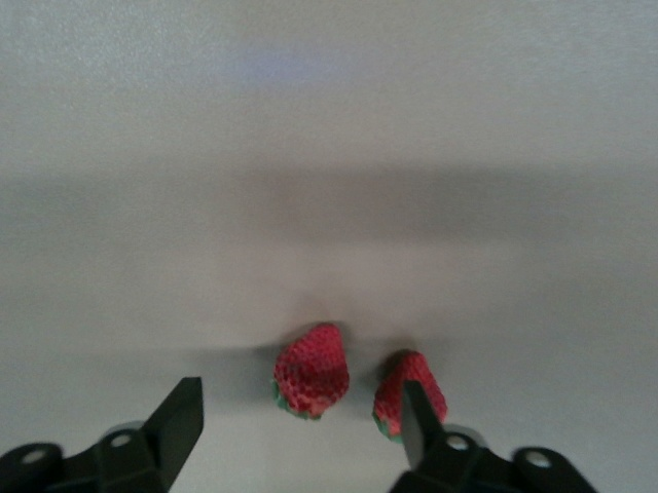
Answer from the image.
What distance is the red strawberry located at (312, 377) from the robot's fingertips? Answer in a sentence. It measures 0.3 inches.
